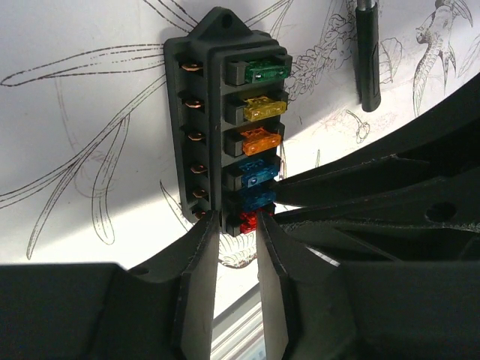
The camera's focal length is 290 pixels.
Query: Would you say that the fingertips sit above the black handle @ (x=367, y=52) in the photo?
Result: No.
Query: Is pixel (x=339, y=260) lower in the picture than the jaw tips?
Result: Yes.
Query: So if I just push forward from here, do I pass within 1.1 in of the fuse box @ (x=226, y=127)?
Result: no
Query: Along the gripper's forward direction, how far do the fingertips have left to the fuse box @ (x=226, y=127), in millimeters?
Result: Around 13 mm forward.
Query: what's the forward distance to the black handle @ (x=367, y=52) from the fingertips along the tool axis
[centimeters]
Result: Approximately 10.2 cm.
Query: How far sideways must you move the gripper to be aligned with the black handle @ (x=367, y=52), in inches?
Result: For the black handle @ (x=367, y=52): 3.5 in right.
